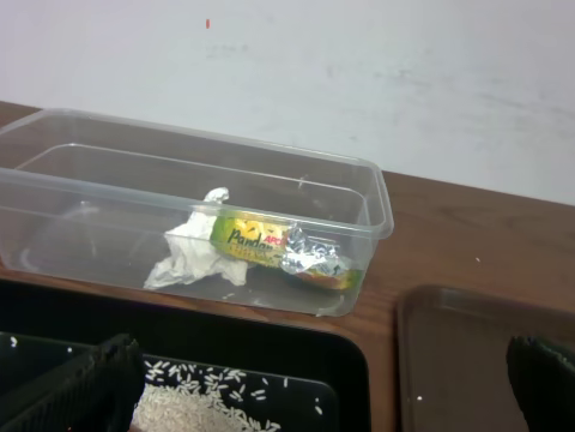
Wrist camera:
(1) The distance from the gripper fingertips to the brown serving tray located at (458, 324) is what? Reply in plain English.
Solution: Around 11 in to the brown serving tray.
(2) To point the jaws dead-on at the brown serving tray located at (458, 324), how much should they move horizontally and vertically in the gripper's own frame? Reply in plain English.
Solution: Move the gripper 5 in to the right and 7 in down.
